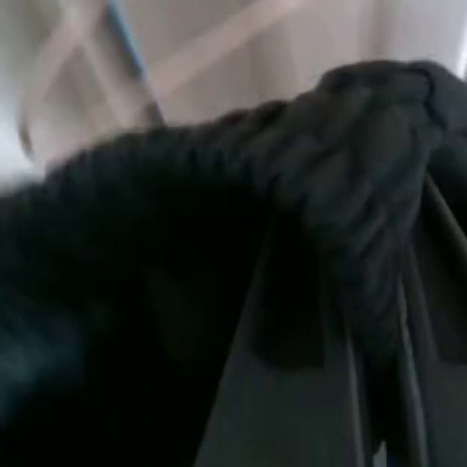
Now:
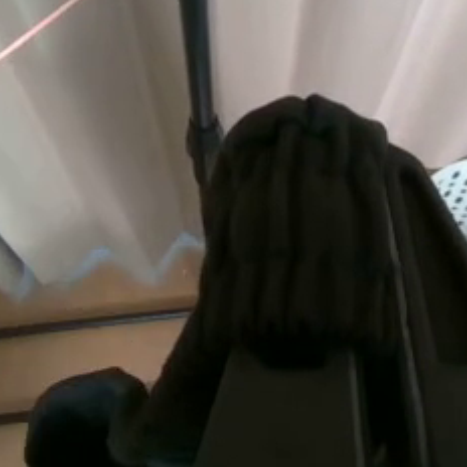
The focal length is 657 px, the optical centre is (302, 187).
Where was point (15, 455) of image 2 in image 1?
hidden
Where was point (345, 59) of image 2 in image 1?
out of view
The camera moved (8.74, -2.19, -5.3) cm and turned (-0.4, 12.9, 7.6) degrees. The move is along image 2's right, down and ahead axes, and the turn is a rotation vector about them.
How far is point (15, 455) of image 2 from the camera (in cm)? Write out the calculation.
Match in image 1: hidden, so can't triangulate
Depth by eye ~ 119.5 cm
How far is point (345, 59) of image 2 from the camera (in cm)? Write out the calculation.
Match in image 1: out of view, so can't triangulate
Depth by eye ~ 84.7 cm
